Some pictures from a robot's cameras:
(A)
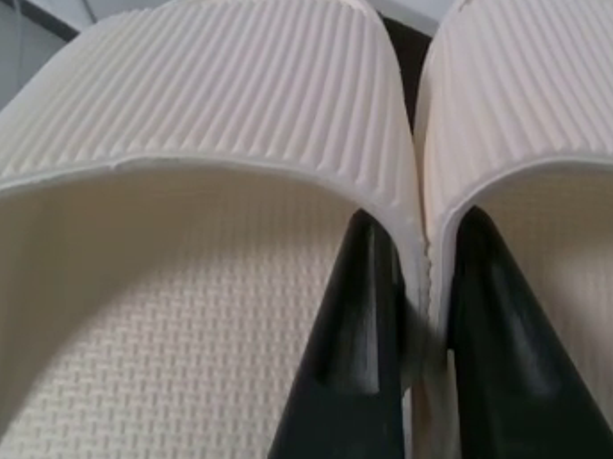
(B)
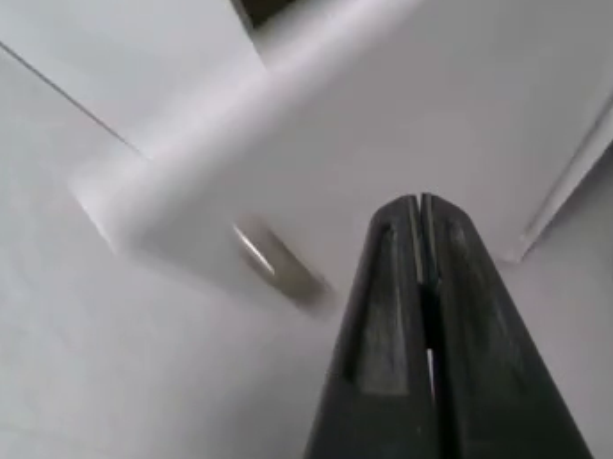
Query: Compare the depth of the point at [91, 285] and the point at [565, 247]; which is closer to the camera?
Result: The point at [565, 247].
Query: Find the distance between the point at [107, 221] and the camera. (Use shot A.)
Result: Around 7.9 inches.
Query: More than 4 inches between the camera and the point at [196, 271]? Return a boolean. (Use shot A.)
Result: True
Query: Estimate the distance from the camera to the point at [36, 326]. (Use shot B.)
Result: Around 42.0 inches.
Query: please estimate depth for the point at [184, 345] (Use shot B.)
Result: Around 39.6 inches.
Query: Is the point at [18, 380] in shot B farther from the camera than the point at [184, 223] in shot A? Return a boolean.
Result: True
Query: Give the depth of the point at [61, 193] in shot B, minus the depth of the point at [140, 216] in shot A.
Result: 35.8 inches.
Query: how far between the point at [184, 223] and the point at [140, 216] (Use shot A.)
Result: Around 0.6 inches.
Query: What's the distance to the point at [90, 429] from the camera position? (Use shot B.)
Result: Around 40.3 inches.
